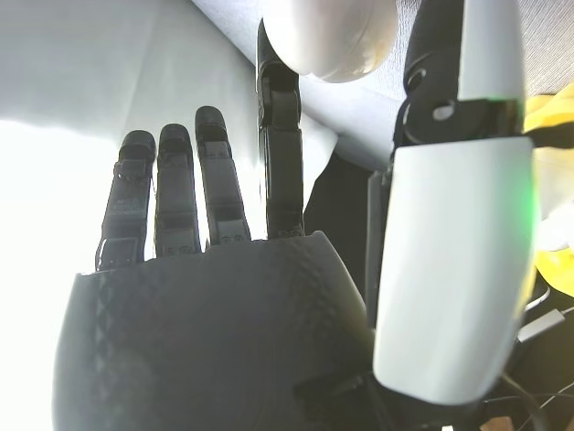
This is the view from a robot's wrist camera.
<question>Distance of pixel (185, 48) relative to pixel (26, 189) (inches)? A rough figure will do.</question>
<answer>They're about 7 in apart.</answer>
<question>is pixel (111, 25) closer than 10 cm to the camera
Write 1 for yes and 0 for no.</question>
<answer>0</answer>
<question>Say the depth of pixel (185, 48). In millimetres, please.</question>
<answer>Somewhere near 288 mm.</answer>
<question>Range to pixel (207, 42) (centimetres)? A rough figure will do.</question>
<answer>The camera is 30 cm from pixel (207, 42).</answer>
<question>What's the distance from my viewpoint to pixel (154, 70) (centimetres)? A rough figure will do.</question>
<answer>Close to 27 cm.</answer>
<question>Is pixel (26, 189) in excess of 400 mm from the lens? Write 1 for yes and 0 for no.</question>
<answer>0</answer>
